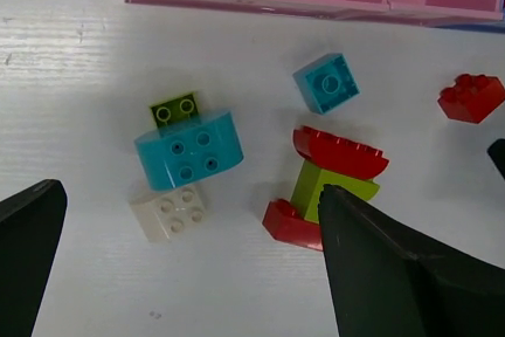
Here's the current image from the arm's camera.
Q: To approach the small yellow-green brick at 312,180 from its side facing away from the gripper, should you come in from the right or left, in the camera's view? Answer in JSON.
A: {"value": "right"}
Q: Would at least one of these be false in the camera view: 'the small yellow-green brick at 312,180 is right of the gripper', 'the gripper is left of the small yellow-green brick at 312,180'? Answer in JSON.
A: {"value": "no"}
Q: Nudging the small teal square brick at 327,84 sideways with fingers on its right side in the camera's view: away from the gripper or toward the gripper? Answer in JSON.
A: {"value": "toward the gripper"}
